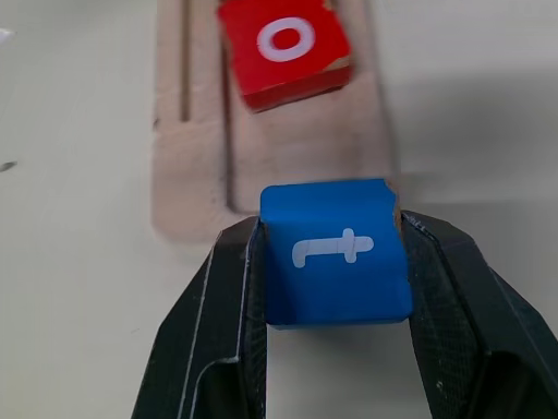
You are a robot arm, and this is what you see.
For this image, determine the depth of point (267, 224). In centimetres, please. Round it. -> 9 centimetres.
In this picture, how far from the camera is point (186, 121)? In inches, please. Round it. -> That's 5 inches.
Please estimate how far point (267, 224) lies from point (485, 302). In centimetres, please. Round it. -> Just about 5 centimetres.
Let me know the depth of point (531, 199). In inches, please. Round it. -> It's roughly 4 inches from the lens.
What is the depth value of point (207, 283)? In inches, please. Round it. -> I'd estimate 3 inches.
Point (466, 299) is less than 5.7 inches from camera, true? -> yep
